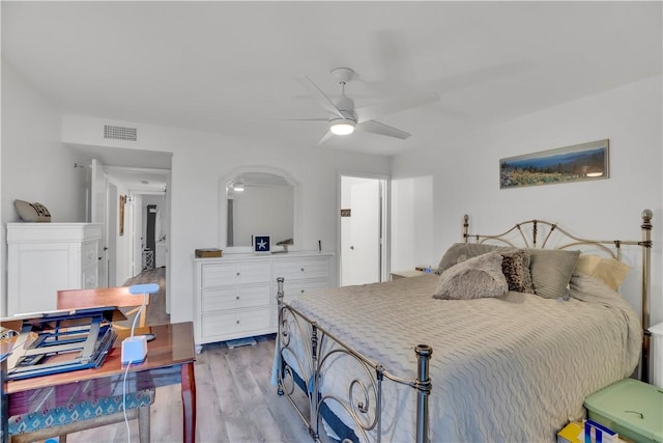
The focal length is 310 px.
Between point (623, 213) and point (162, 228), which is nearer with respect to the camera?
point (623, 213)

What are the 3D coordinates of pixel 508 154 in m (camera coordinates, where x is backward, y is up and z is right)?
(-3.17, 0.68, 1.78)

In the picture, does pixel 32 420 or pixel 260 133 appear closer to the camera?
pixel 32 420

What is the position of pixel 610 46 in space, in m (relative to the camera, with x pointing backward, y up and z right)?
(-1.84, 1.03, 1.64)

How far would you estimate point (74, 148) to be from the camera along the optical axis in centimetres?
324

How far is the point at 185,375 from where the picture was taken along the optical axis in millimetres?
1307

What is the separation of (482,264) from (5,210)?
11.0ft

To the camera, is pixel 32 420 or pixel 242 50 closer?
pixel 32 420

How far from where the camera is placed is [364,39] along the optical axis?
1769 mm

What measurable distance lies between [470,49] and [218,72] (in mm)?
1646

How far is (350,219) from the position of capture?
568cm

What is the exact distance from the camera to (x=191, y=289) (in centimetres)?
355

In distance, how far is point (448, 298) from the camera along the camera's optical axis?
2301 millimetres

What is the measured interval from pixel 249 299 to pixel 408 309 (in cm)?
208

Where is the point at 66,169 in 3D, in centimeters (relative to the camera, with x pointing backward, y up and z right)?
(-318, 52, -268)

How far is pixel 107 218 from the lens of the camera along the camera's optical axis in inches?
157

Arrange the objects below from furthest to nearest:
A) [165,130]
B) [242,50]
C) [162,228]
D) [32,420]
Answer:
[162,228] > [165,130] > [242,50] > [32,420]

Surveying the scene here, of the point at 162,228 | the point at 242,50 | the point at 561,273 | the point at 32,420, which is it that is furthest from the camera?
the point at 162,228

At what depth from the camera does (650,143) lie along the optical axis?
2238 millimetres

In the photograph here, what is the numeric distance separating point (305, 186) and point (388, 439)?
3317 mm

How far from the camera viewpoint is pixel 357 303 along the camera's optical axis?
2148 mm

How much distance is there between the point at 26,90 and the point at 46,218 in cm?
94

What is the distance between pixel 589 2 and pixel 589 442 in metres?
2.10
